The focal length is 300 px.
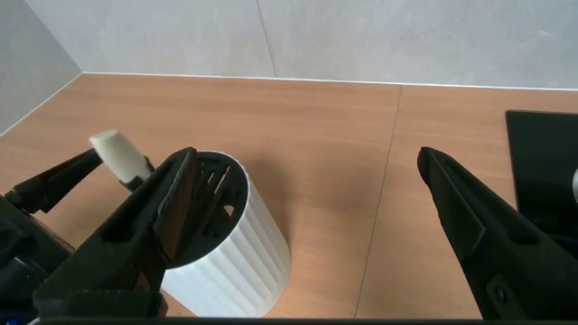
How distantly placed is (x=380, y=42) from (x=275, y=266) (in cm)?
46.0

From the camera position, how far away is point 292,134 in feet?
2.112

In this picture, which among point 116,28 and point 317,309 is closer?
point 317,309

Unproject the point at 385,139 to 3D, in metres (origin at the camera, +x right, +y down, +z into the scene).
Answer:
(0.192, -0.046, 0.574)

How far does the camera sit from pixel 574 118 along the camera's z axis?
1.628 ft

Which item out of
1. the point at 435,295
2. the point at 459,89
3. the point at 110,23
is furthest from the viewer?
the point at 110,23

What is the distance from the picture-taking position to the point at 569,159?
458mm

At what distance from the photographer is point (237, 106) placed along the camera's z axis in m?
0.766

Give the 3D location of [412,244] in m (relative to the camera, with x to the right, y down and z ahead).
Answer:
(0.183, 0.118, 0.429)

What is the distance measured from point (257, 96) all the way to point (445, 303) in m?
0.601

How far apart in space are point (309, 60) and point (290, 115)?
0.128 m

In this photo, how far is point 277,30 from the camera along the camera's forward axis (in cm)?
63.5

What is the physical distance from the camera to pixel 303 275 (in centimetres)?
43.5

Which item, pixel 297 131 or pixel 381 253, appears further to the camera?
pixel 297 131

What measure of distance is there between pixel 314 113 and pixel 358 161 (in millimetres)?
170

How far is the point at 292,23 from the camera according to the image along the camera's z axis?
2.003 ft

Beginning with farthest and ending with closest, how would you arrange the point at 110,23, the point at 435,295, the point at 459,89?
the point at 110,23 → the point at 459,89 → the point at 435,295

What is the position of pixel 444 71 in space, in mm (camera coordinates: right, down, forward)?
(309, -178, 571)

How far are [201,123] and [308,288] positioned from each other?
1.638 ft

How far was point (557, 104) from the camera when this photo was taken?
52.0 centimetres

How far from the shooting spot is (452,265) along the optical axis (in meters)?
0.397

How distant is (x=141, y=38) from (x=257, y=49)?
1.159 ft

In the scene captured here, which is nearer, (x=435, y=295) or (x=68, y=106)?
(x=435, y=295)
